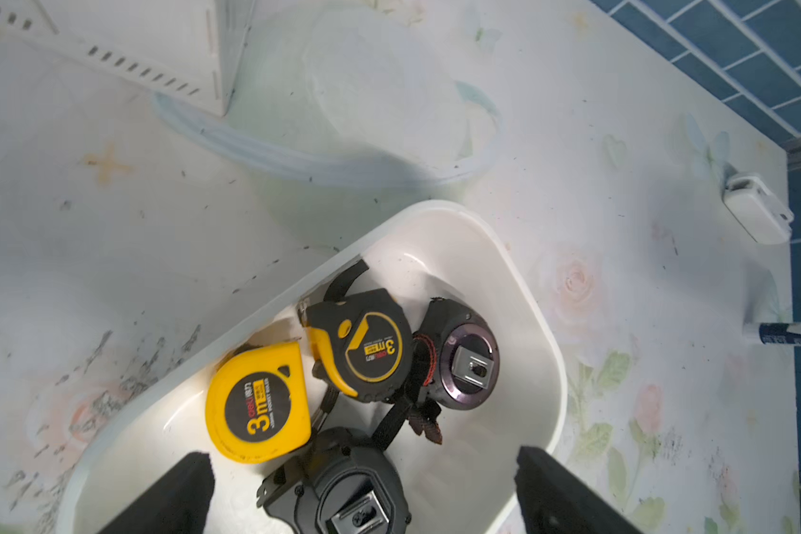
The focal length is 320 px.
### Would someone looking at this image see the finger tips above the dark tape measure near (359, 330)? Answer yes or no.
No.

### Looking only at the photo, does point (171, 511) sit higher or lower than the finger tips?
Lower.

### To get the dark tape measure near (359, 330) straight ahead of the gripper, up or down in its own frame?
Down.

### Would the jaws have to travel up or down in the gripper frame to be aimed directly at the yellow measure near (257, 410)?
Down.

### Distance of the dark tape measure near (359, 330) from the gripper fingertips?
9.9 cm.

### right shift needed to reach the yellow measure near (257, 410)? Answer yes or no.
No.

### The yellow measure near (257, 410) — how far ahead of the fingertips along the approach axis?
6.3 cm.

